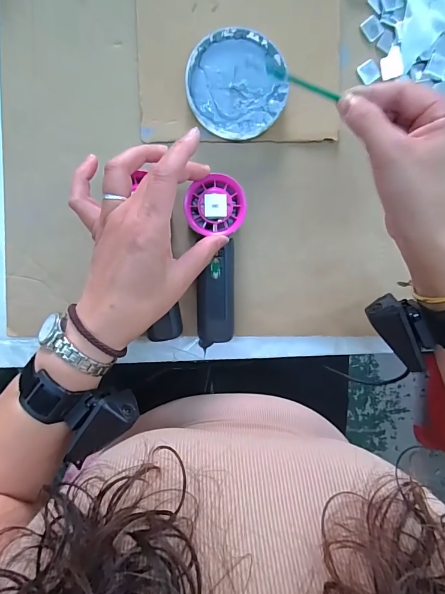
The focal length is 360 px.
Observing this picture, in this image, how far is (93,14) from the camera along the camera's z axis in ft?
1.20

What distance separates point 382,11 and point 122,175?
331 millimetres

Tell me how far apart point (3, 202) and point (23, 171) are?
0.123ft

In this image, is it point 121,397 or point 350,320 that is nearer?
point 121,397

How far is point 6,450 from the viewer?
0.30 metres

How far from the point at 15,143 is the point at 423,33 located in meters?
0.43

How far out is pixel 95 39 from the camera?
369mm

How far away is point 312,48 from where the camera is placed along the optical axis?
0.37m

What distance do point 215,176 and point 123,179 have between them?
0.284 feet

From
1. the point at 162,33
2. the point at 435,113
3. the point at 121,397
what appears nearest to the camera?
the point at 435,113

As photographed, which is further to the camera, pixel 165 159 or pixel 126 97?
pixel 126 97

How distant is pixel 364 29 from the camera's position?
1.255 ft

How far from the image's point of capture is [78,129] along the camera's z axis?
0.37m

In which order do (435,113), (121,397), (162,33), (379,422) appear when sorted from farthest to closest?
(379,422), (162,33), (121,397), (435,113)

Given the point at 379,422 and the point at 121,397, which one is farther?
the point at 379,422

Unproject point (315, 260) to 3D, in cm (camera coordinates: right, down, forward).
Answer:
(9.9, -3.9, 38.8)

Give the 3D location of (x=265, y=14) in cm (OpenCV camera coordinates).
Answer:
(4.3, -28.6, 36.9)

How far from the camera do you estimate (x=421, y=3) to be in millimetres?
366

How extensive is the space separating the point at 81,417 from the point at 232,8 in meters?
0.42

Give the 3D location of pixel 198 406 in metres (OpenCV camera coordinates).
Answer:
(-0.024, 0.110, 0.367)

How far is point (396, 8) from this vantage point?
14.77 inches

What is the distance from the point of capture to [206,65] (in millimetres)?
363

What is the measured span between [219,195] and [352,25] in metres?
0.24
